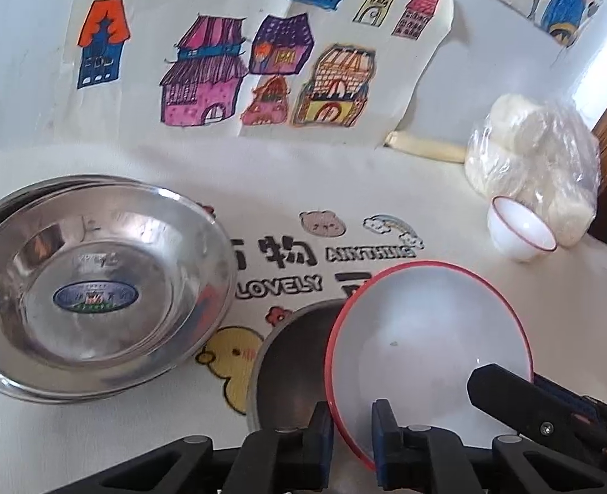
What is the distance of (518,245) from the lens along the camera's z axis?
0.383m

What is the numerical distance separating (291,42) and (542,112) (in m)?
0.302

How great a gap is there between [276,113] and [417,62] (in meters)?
0.174

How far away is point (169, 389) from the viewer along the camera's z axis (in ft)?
0.651

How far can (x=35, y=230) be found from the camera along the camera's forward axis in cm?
22.1

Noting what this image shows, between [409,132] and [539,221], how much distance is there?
197 mm

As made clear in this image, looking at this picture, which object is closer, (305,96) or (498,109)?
(305,96)

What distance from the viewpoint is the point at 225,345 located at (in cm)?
23.0

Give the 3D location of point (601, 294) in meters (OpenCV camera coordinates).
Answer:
(0.380, 0.048, 0.432)

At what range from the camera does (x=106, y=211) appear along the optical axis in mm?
251

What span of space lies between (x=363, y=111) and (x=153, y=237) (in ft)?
0.985

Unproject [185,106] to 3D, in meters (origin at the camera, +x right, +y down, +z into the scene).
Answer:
(-0.114, -0.136, 0.372)

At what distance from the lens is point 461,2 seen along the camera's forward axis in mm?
390

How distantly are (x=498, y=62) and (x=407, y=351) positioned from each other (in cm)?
48.7

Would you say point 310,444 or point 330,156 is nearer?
point 310,444

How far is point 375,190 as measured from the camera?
1.371ft

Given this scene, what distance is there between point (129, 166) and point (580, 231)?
20.53 inches

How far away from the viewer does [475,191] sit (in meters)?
0.504

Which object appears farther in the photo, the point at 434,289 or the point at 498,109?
the point at 498,109

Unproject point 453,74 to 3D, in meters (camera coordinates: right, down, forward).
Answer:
(0.179, -0.224, 0.469)

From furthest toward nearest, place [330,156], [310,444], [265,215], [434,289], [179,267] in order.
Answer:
1. [330,156]
2. [265,215]
3. [179,267]
4. [434,289]
5. [310,444]

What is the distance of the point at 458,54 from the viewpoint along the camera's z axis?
1.470ft

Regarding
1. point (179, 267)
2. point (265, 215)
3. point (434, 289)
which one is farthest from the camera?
point (265, 215)
